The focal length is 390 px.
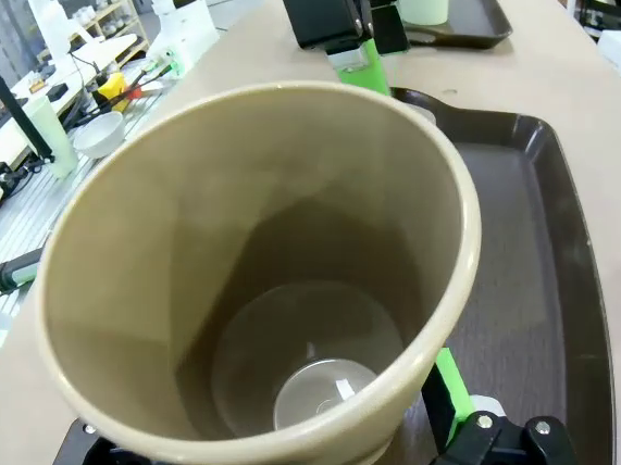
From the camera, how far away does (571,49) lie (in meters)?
0.401

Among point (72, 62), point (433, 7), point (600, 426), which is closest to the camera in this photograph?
point (600, 426)

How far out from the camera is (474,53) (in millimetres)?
412

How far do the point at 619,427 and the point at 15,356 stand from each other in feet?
1.406

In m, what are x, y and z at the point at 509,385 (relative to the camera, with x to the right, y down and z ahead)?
(0.105, 0.080, 0.179)

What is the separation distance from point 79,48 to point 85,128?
24.76 inches

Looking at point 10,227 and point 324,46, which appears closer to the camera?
point 324,46

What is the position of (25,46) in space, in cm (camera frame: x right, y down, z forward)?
(-231.9, -154.2, 235.7)

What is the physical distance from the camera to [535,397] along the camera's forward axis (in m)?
0.171

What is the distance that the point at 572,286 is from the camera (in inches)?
7.82

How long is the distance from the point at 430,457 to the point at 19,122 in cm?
72.9

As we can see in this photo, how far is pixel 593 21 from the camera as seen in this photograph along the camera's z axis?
6.485ft

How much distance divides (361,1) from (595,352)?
0.693 ft

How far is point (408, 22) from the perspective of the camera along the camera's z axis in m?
0.477

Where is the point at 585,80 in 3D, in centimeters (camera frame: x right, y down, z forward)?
(31.2, -17.5, 34.8)

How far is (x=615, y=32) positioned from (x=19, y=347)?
281.2 centimetres

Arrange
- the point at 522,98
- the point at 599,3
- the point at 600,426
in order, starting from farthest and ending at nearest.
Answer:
the point at 599,3 > the point at 522,98 > the point at 600,426

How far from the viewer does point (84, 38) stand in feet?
3.498

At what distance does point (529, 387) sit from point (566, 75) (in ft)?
1.201

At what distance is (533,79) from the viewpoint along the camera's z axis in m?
0.361

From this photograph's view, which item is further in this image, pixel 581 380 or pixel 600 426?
pixel 581 380

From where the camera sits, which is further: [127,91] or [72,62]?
[72,62]

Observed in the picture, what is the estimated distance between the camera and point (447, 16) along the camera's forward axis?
1.559 ft
